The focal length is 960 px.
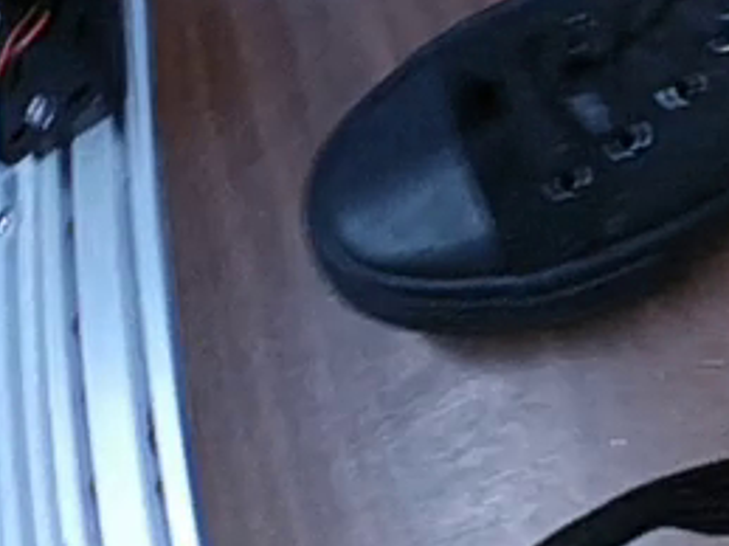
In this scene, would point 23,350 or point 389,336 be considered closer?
point 389,336

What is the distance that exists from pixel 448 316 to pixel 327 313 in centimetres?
6.2

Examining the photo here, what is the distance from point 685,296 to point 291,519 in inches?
4.96

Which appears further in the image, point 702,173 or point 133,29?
point 133,29

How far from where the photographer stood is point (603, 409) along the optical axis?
0.231 metres

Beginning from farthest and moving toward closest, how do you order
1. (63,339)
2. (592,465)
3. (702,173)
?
(63,339), (592,465), (702,173)

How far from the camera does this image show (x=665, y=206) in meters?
0.206

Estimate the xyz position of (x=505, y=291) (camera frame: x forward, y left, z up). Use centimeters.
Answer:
(21.9, -3.2, -0.4)

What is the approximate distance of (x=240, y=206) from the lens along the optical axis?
1.033ft

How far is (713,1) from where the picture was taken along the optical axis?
193mm

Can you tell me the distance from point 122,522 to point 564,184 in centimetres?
18.4

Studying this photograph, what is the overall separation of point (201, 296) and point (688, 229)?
16.4cm

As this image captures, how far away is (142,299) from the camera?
325 millimetres

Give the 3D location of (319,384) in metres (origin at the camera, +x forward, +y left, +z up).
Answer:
(0.278, 0.013, -0.032)

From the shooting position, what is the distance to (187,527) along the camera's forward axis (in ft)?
0.939

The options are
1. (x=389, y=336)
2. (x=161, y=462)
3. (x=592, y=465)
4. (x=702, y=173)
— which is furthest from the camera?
(x=161, y=462)

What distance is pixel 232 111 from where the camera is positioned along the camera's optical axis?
0.332 meters

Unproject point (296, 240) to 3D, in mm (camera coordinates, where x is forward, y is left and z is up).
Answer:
(299, 21, 10)

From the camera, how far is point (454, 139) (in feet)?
0.727

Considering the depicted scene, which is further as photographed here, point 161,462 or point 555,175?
point 161,462

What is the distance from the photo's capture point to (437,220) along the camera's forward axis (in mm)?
220

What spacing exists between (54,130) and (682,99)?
0.256m

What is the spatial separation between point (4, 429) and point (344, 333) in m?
0.147
